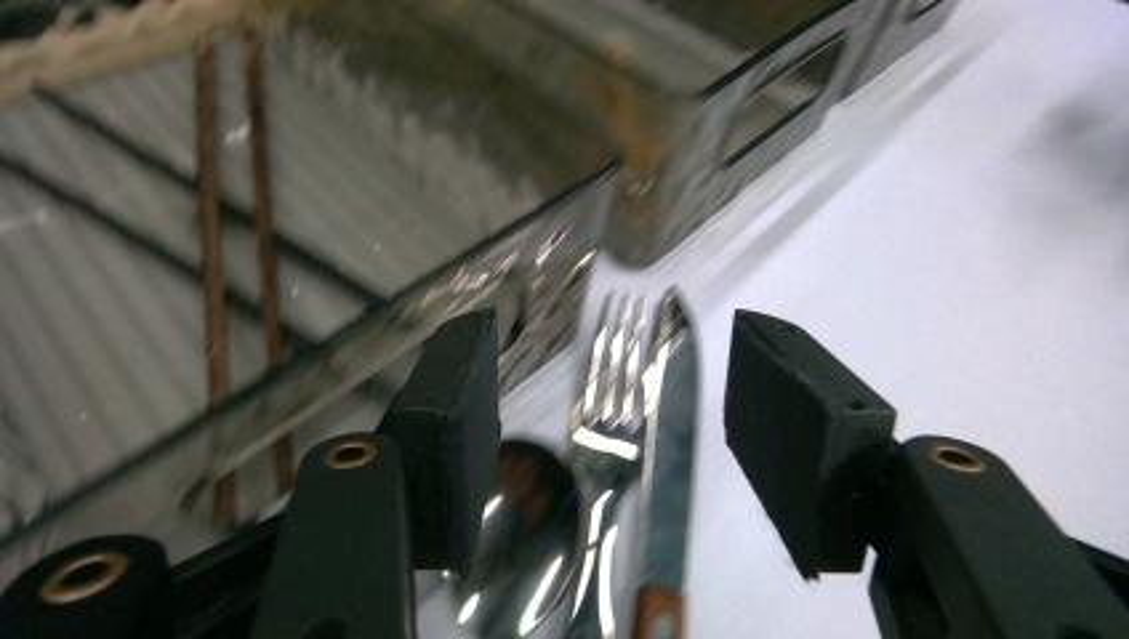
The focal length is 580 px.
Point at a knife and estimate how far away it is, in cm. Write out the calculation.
Position in the image: (672, 384)
Edge pixels: (644, 464), (690, 466)
Size in the image = √((690 − 644)² + (466 − 464)²) = 46 px
Actual size ≈ 1.4 cm
Distance = focal length × actual size / size in the image = 580 × 1.4 / 46 = 17.7 cm
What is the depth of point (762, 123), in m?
0.232
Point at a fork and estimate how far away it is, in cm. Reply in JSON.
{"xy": [608, 424], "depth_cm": 18.4}
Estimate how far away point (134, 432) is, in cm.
16.7
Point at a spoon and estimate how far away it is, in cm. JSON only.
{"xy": [515, 587], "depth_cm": 14.6}
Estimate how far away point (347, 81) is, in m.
0.236
